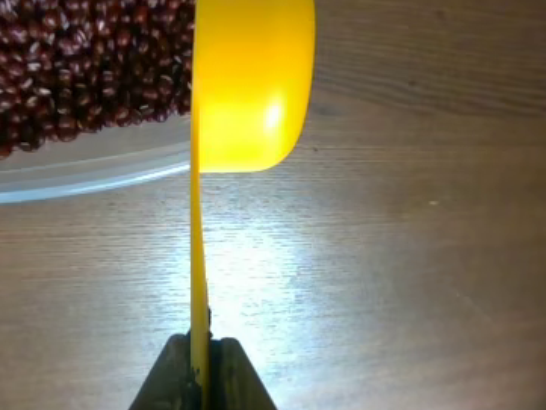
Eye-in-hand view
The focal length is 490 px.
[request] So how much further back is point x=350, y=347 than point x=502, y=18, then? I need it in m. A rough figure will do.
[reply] 0.08
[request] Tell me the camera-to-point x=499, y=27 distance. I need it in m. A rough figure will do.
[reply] 0.32
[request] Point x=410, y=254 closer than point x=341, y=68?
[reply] No.
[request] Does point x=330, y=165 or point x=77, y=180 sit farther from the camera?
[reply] point x=330, y=165
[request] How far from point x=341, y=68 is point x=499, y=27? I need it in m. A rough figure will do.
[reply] 0.11
